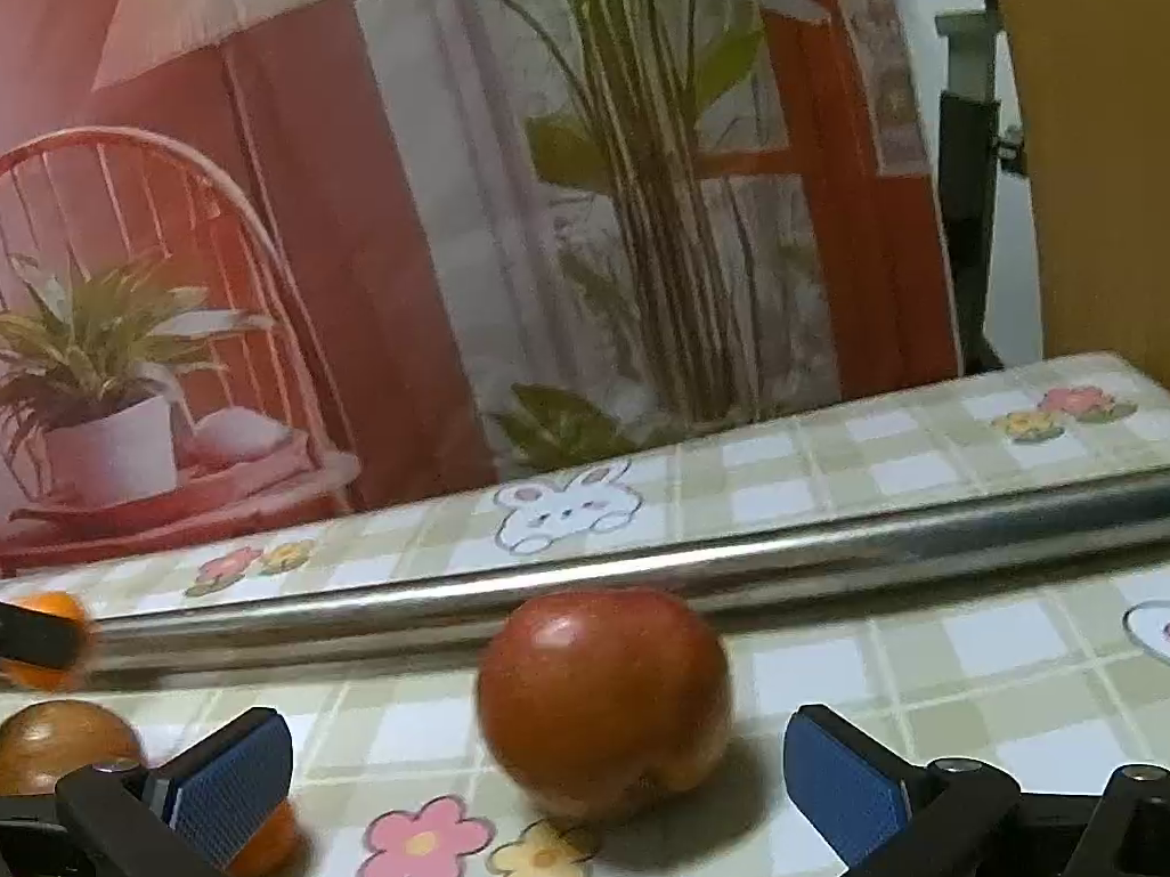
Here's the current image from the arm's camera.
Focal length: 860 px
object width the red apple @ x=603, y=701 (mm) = 68
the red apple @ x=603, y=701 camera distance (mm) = 208
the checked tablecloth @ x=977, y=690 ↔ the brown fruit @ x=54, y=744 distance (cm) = 28.9
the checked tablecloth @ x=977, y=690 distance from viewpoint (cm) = 23.1
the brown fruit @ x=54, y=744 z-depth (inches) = 9.3
